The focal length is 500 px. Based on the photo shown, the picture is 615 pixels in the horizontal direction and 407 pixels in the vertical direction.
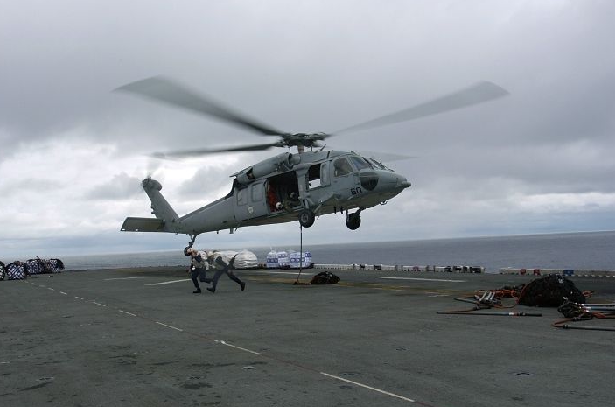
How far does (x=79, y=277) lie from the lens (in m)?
39.5

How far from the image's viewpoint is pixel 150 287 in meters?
24.4

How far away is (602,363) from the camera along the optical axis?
7.24 meters

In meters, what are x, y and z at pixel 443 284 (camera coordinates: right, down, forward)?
(5.82, 3.43, 21.43)

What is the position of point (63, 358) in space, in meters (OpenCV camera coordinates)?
(-4.31, 2.73, 8.85)

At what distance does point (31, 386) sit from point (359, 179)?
1705 cm

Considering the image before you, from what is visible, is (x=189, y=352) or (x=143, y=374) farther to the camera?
(x=189, y=352)

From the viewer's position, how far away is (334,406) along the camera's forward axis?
5.64 metres

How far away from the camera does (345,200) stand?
2303cm

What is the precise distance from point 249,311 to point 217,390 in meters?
7.96

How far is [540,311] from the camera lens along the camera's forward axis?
42.0 ft

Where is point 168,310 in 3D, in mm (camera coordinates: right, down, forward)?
(-4192, 3216, 15108)

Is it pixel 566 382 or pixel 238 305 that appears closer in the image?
pixel 566 382

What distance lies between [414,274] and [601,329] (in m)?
19.9

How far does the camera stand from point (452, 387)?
6.24m

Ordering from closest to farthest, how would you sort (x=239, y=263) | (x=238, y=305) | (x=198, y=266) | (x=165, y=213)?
(x=238, y=305) → (x=198, y=266) → (x=165, y=213) → (x=239, y=263)

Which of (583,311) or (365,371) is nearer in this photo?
(365,371)

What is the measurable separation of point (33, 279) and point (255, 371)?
126 feet

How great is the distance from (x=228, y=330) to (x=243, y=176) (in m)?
16.4

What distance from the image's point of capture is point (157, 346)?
9572 millimetres

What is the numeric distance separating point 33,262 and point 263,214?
35077mm

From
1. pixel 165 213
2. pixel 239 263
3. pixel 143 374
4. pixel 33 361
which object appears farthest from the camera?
pixel 239 263

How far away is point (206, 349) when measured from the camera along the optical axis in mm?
9046
